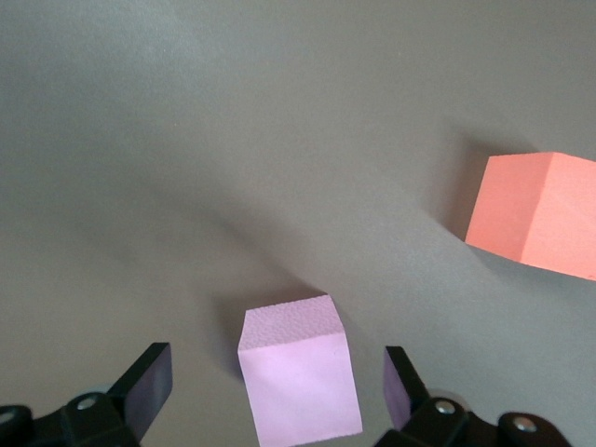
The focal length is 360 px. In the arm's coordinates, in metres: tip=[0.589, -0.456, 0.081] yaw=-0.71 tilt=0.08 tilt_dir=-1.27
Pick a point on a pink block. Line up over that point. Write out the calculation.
Pink block: pixel (299, 369)
Going straight down, the gripper lands at: (277, 322)
Gap right in the picture ~ 0.011 m
Gap up in the picture ~ -0.019 m
Picture right, in the arm's axes = (cos(yaw), sin(yaw)) = (cos(-0.71), sin(-0.71)) = (0.758, -0.652)
Picture up, in the arm's axes = (-sin(yaw), cos(yaw)) = (0.652, 0.758)
Move = gap right * picture right + gap up * picture up = 0.011 * (0.758, -0.652) + (-0.019) * (0.652, 0.758) = (-0.004, -0.022) m
Goal = tip + move = (0.589, -0.456) + (-0.004, -0.022) = (0.585, -0.478) m
Distance to move = sqrt((-0.004)**2 + (-0.022)**2) = 0.022 m
Lined up before moving (within 0.02 m)? 0.022 >= 0.02, so no
